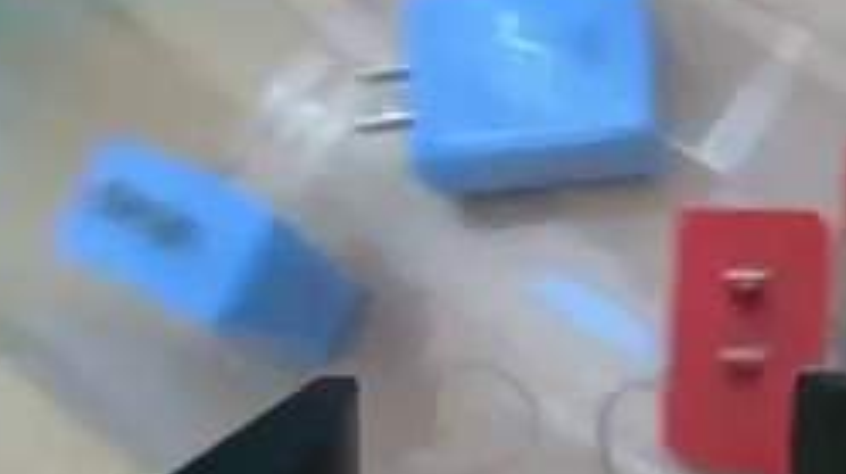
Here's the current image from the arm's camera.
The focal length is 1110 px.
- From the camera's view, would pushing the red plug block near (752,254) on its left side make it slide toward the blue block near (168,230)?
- no
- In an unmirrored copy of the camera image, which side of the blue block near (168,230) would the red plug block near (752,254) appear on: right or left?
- right
